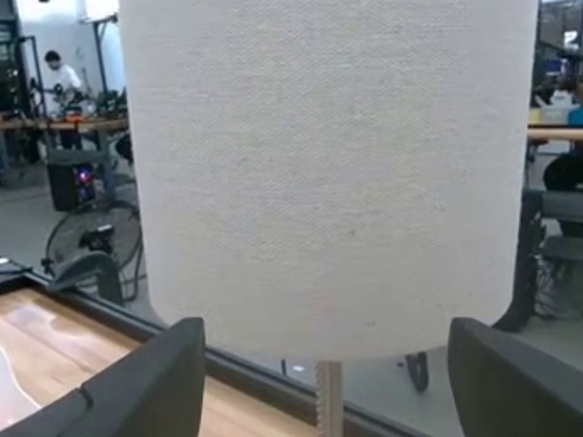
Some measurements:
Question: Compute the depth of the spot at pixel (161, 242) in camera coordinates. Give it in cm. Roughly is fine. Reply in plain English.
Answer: The distance between the lens and the spot at pixel (161, 242) is 20 cm.

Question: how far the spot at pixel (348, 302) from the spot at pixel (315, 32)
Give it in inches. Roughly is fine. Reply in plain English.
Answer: From the spot at pixel (348, 302) to the spot at pixel (315, 32) it is 4 in.

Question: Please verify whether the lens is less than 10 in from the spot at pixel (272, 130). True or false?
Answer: True

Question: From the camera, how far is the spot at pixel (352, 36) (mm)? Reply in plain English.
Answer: The camera sees the spot at pixel (352, 36) at a depth of 173 mm.

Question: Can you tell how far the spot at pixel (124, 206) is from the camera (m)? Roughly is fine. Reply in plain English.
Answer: The spot at pixel (124, 206) is at a depth of 3.33 m.

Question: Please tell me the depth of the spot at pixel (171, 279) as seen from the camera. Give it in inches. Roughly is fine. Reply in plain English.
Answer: In camera coordinates, the spot at pixel (171, 279) has a depth of 8 in.

